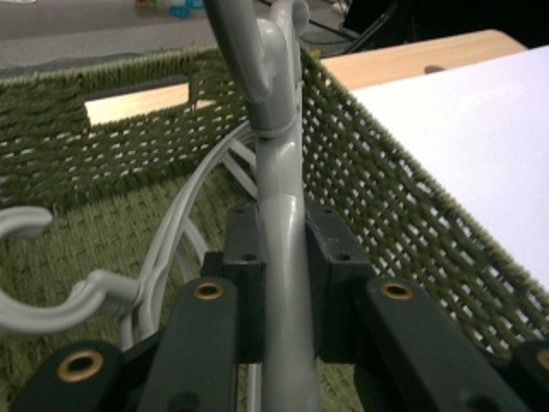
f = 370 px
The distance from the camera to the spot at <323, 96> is 11.5 inches.
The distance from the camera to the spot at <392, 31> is 60.3 inches.
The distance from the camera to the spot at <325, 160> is 12.3 inches.
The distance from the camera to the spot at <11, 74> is 51.4 inches.
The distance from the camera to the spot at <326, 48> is 70.3 inches.
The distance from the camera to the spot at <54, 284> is 10.2 inches.
